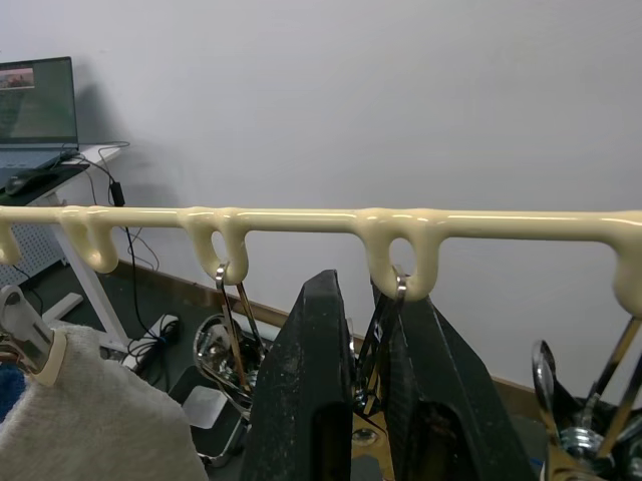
Taking depth into account, the surface at (x=493, y=59) and the surface at (x=401, y=352) are 25.5 inches apart.
Of the surface at (x=86, y=390) and the surface at (x=287, y=322), the camera is closer to the surface at (x=287, y=322).
From the lens, the surface at (x=493, y=59) is about 23.3 inches away.
The depth at the surface at (x=272, y=385) is 2.5 inches.
The camera is separated from the surface at (x=550, y=217) by 2.5 inches.
From the viewpoint of this photo, the surface at (x=401, y=352) is 2.8 inches away.
A string stretched from the surface at (x=272, y=385) to the surface at (x=86, y=390) would measure 5.0 inches.
